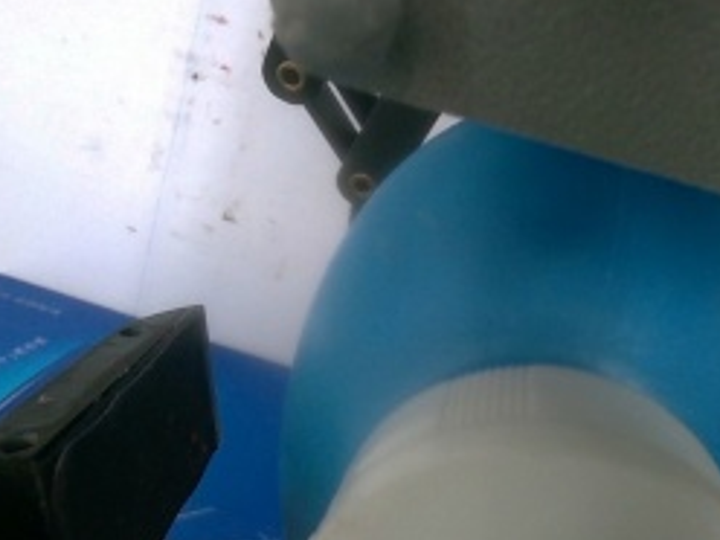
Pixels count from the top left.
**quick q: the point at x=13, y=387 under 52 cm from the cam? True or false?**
true

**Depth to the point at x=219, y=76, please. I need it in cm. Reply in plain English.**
35.0 cm.

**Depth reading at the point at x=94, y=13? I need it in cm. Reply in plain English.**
Somewhere near 35.4 cm.

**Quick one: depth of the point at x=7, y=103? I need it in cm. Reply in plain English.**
Roughly 37.4 cm.

